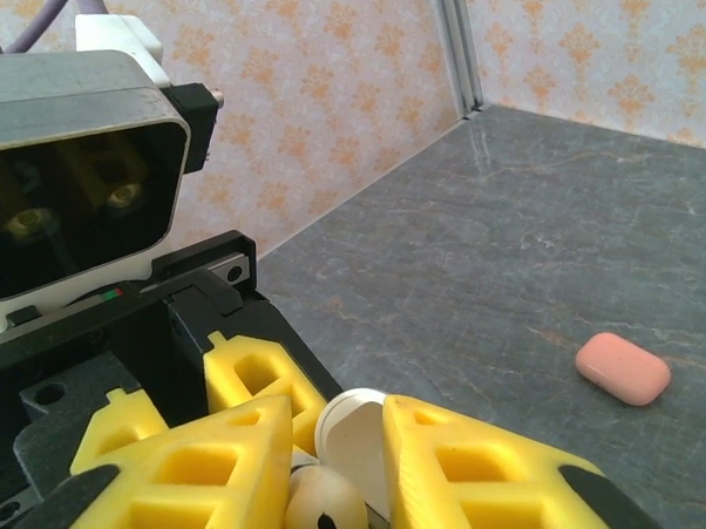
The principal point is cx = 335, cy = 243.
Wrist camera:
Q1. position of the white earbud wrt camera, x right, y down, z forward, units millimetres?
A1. (-2, 45, 78)

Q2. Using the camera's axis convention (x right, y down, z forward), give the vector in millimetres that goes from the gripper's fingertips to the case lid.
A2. (5, 5, 2)

